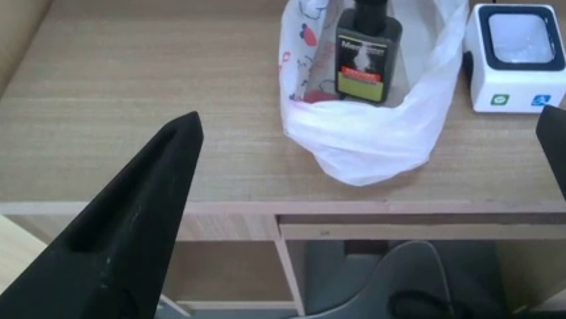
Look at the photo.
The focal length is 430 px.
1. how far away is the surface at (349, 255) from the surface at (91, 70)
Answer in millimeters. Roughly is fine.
760 millimeters
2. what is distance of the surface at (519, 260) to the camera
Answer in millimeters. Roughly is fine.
930 millimeters
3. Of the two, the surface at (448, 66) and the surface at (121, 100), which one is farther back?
The surface at (121, 100)
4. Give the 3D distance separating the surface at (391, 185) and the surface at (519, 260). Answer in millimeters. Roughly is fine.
689 millimeters
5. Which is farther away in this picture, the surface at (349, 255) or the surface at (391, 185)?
The surface at (349, 255)
